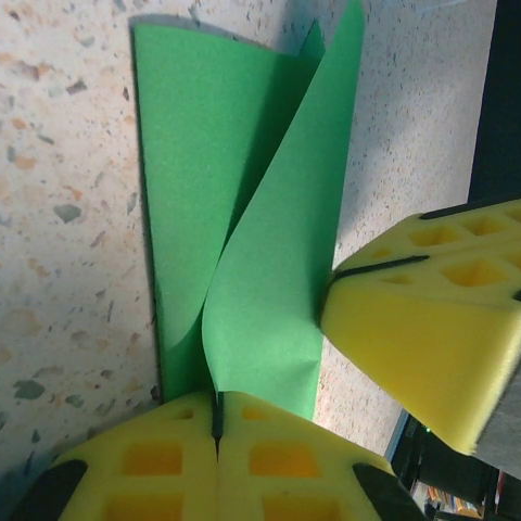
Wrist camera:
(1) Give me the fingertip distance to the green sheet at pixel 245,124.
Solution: approx 63 mm
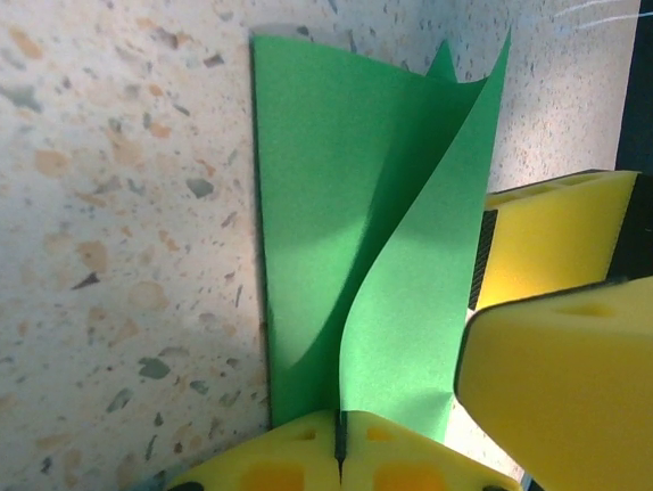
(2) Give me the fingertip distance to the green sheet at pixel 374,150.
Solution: approx 60 mm
